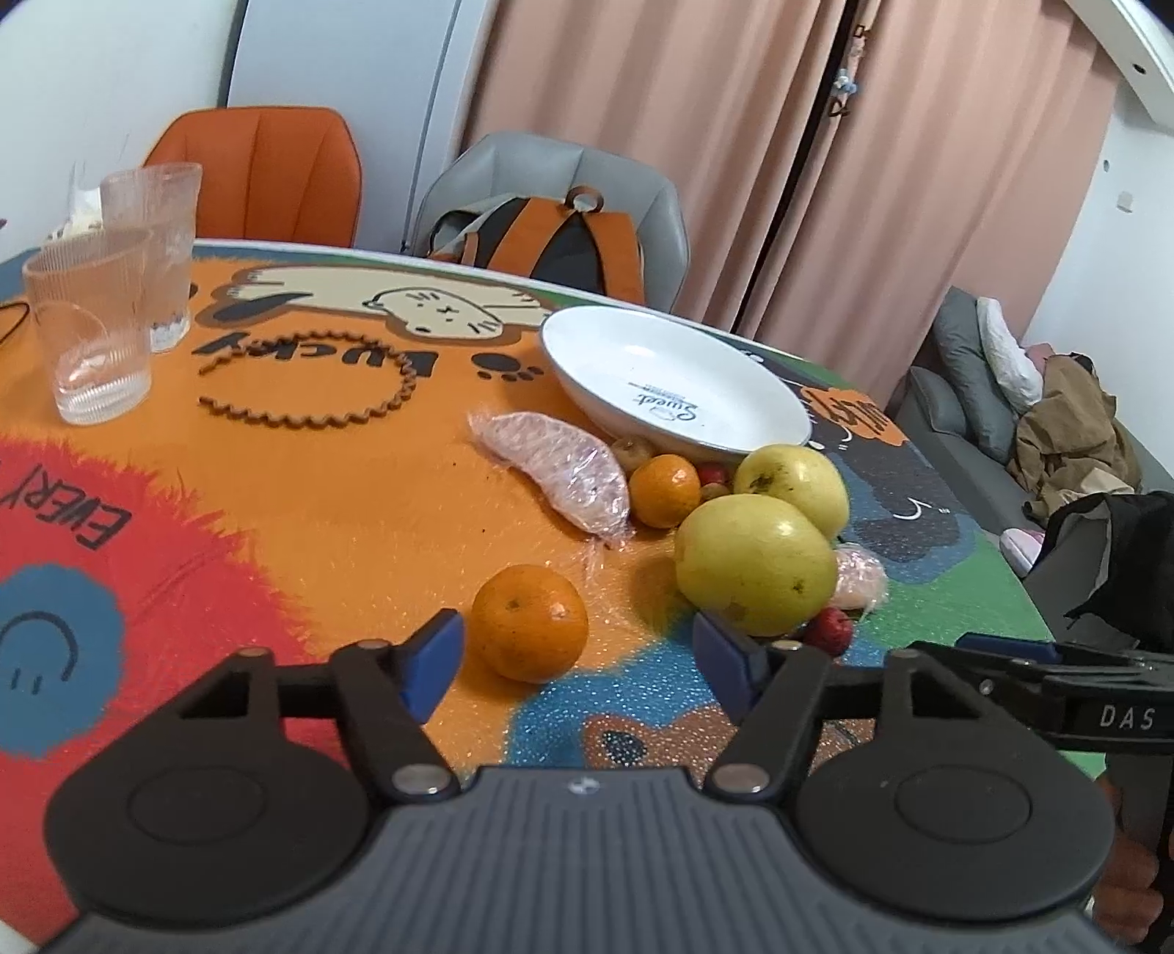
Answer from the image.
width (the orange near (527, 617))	4.2 centimeters
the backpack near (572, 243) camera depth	80.3 centimeters
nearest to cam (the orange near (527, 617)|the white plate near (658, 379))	the orange
